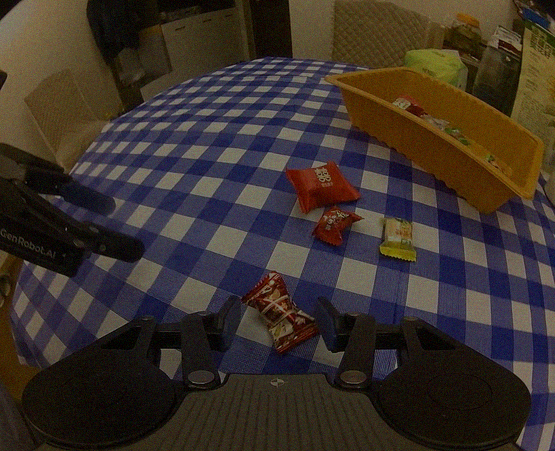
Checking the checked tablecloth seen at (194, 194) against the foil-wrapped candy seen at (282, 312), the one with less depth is the foil-wrapped candy.
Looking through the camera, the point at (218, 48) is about 218.1 cm away.
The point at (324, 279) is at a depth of 18.8 cm.
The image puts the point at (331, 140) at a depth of 29.3 cm.
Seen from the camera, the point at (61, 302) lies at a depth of 18.8 cm.
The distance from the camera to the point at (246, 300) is 16.9 cm.
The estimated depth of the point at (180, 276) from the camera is 19.8 cm.
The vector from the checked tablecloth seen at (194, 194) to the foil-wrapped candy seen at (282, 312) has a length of 16.0 cm.
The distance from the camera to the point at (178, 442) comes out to 3.5 cm.
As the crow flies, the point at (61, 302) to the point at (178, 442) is 25.1 cm.
